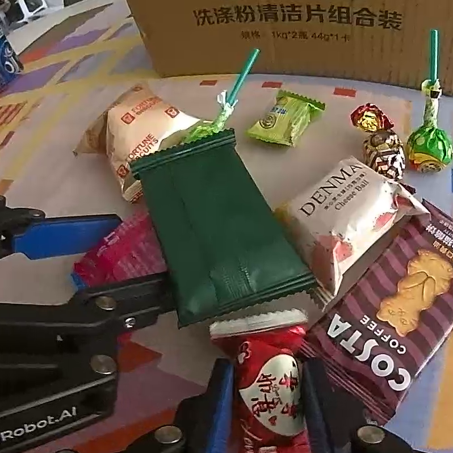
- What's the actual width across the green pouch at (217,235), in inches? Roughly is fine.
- about 2 in
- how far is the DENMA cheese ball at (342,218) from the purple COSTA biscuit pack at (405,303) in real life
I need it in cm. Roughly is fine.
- about 4 cm
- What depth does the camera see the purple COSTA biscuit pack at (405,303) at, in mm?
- about 123 mm
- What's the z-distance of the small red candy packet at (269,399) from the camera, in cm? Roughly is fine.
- about 11 cm
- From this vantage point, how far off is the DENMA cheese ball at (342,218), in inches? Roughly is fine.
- about 5 in
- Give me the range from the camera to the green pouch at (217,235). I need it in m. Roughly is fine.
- about 0.13 m
